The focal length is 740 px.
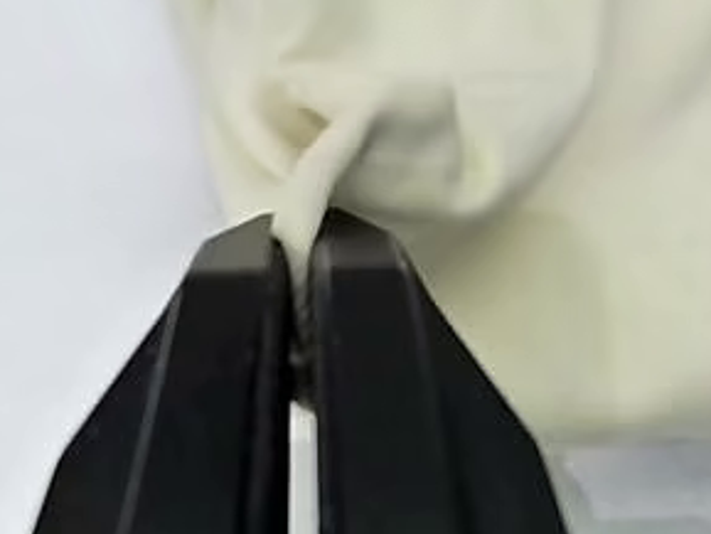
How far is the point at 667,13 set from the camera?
17.7 cm

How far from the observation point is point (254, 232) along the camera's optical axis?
3.40 inches

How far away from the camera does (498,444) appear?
6.2cm

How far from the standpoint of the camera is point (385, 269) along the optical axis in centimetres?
7.4

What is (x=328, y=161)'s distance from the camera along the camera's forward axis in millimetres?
90

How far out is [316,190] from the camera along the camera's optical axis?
0.087 meters

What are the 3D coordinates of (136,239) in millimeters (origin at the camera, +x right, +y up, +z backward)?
(-47, 6, -159)

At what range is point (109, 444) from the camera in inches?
2.48

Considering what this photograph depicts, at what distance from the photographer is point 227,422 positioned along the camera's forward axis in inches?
2.46

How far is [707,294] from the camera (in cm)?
15.2

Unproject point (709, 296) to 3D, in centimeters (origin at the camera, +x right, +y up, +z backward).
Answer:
(7.2, -0.6, -15.3)
